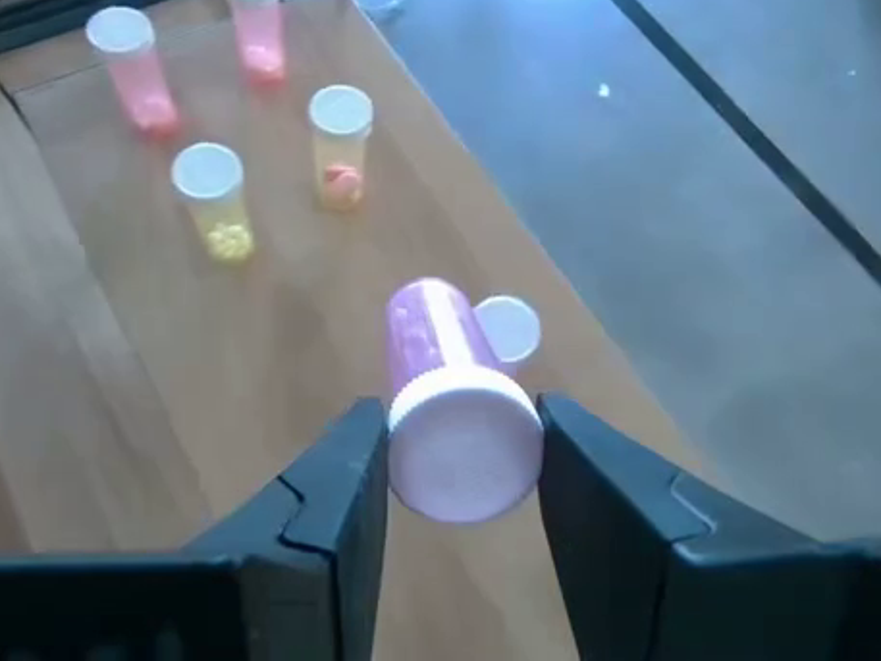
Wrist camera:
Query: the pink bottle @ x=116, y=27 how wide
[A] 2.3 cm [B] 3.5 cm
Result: A
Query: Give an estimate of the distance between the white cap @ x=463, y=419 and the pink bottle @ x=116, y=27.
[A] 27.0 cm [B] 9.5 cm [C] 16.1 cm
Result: A
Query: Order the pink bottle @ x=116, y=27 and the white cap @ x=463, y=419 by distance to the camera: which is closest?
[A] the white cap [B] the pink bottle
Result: A
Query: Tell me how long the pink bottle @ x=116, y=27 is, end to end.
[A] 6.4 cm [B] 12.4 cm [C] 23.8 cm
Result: A
